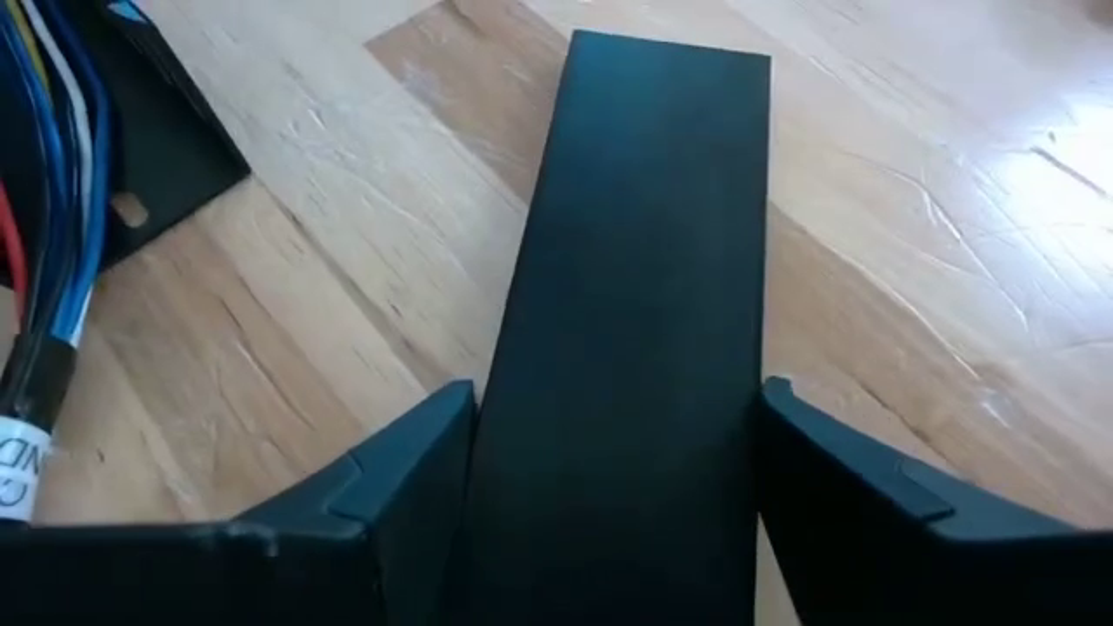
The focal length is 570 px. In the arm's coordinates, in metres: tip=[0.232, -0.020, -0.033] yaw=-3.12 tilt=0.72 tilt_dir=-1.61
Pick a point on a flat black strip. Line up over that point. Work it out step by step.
Flat black strip: pixel (646, 261)
Where the gripper would land: (613, 410)
Gap right in the image ≈ 0.006 m
Gap up in the image ≈ 0.026 m
Image right, in the arm's axes = (cos(yaw), sin(yaw)) = (cos(-3.12), sin(-3.12)) = (-1.000, -0.022)
Image up, in the arm's axes = (-sin(yaw), cos(yaw)) = (0.022, -1.000)
Move = gap right × image right + gap up × image up = 0.006 × (-1.000, -0.022) + 0.026 × (0.022, -1.000) = (-0.005, -0.026) m
Target = tip + move = (0.232, -0.020) + (-0.005, -0.026) = (0.227, -0.046) m
Distance to move = √((-0.005)² + (-0.026)²) = 0.026 m
Lined up already (within 0.02 m)? 0.026 ≥ 0.02, so no
